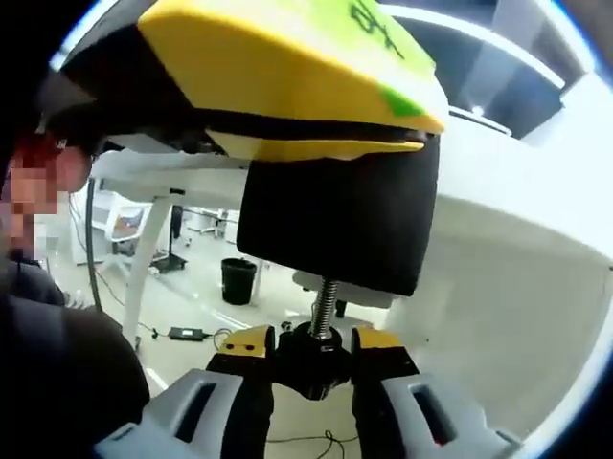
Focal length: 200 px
Please report the distance between the lens and pixel (441, 142).
40 mm

what depth is pixel (244, 362) at
63 mm

Along the viewing direction, how far away is pixel (313, 333)?
78 mm

How much larger is the depth of pixel (202, 307) than that of pixel (363, 154)?
1021 mm

whats closer to the camera pixel (304, 337) or pixel (191, 276)
Pixel (304, 337)

